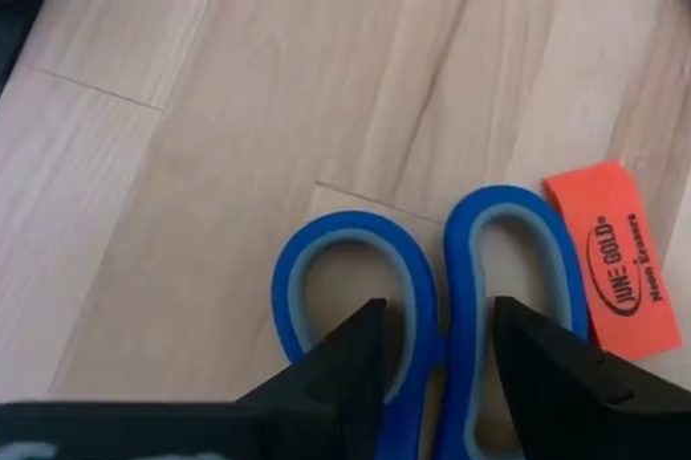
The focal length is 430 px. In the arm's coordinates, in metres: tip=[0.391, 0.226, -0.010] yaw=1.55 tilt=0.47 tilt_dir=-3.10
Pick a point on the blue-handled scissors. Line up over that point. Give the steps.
Blue-handled scissors: at (429, 298)
Where the gripper would land: (437, 313)
Offset right in the picture ≈ -0.003 m
Offset up in the picture ≈ 0.004 m
Picture right, in the arm's axes = (cos(yaw), sin(yaw)) = (cos(1.55), sin(1.55)) = (0.021, 1.000)
Picture up, in the arm's axes = (-sin(yaw), cos(yaw)) = (-1.000, 0.021)
Move = offset right · picture right + offset up · picture up = -0.003 · (0.021, 1.000) + 0.004 · (-1.000, 0.021) = (-0.004, -0.003) m
Goal = tip + move = (0.391, 0.226) + (-0.004, -0.003) = (0.387, 0.223) m
Distance to move = √((-0.004)² + (-0.003)²) = 0.005 m
Lined up to begin with (within 0.02 m)? 0.005 < 0.02, so yes
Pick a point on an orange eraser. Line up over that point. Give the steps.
Orange eraser: at (621, 259)
Where the gripper would land: (437, 313)
Offset right in the picture ≈ 0.045 m
Offset up in the picture ≈ 0.014 m
Picture right, in the arm's axes = (cos(yaw), sin(yaw)) = (cos(1.55), sin(1.55)) = (0.021, 1.000)
Picture up, in the arm's axes = (-sin(yaw), cos(yaw)) = (-1.000, 0.021)
Move = offset right · picture right + offset up · picture up = 0.045 · (0.021, 1.000) + 0.014 · (-1.000, 0.021) = (-0.013, 0.045) m
Goal = tip + move = (0.391, 0.226) + (-0.013, 0.045) = (0.378, 0.271) m
Distance to move = √((-0.013)² + 0.045²) = 0.047 m
Lined up to begin with (within 0.02 m)? 0.047 ≥ 0.02, so no
